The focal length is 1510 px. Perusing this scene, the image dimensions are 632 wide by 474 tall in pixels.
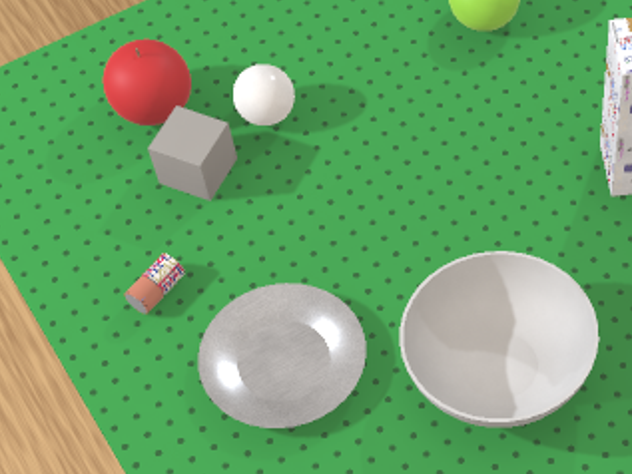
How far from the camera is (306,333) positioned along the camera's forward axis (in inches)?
51.65

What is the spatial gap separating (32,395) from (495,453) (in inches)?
47.14

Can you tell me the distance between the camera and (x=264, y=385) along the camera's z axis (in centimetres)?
128.7

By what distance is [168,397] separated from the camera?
1.296m

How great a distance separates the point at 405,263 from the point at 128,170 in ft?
0.922

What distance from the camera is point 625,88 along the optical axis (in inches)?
48.78

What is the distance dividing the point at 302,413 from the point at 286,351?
0.223ft

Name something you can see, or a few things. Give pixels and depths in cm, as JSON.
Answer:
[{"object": "battery", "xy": [154, 283], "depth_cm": 133.4}, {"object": "plate", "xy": [282, 355], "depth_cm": 130.2}, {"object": "bowl", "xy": [499, 339], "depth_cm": 128.7}]

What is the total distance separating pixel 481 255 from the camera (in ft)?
4.182

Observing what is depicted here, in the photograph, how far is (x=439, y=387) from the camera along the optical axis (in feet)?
4.115

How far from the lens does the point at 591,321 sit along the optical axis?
1232mm

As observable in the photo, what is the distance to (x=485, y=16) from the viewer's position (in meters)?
1.451

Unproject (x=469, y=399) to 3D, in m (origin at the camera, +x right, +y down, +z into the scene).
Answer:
(0.128, 0.136, 1.255)

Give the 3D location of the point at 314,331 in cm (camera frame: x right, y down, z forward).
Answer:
(-0.2, 8.2, 131.2)
